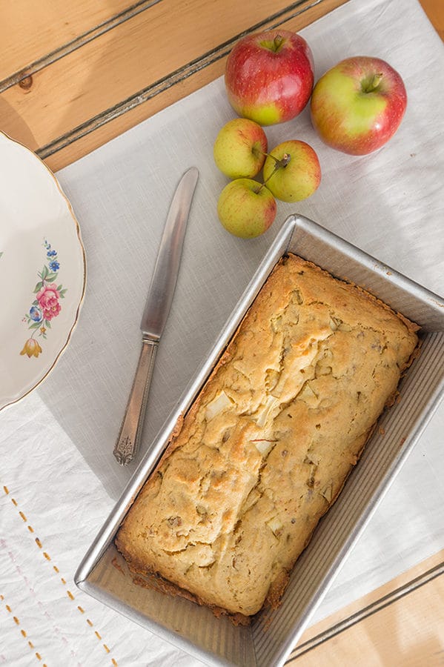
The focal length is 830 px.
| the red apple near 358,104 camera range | 55.0 cm |
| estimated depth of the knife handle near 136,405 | 58.0 cm |
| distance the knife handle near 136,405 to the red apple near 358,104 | 25.3 cm |
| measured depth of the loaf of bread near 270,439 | 52.5 cm |
